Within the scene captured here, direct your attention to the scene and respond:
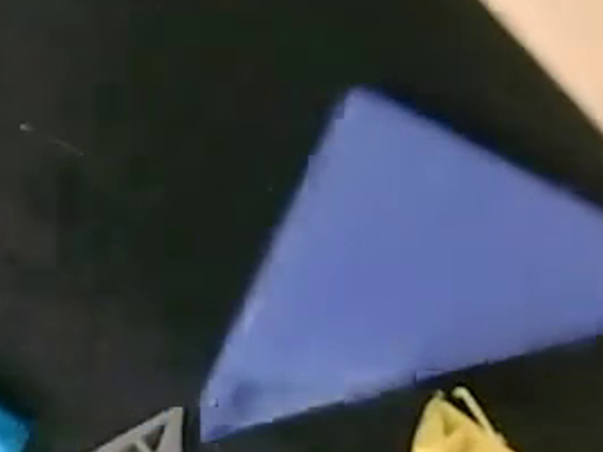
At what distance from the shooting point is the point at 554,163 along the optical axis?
0.121 meters

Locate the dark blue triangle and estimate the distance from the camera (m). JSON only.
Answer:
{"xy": [453, 266], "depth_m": 0.124}

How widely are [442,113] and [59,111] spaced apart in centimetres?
4.7

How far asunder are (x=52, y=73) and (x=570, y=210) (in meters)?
0.065

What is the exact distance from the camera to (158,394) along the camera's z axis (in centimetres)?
13.3

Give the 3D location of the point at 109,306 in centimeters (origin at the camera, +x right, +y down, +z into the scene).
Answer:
(-2.5, 1.0, 13.1)

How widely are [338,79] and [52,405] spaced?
0.057 m

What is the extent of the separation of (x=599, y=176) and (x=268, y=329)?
1.71 inches

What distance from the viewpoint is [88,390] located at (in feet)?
0.439

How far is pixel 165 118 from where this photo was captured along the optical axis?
12.6cm

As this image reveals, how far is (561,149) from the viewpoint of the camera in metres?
0.121

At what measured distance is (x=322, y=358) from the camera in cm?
12.8

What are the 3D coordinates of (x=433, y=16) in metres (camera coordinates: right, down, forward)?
(0.015, -0.024, 0.120)

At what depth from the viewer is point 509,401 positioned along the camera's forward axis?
127 mm

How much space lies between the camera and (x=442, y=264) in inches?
4.87
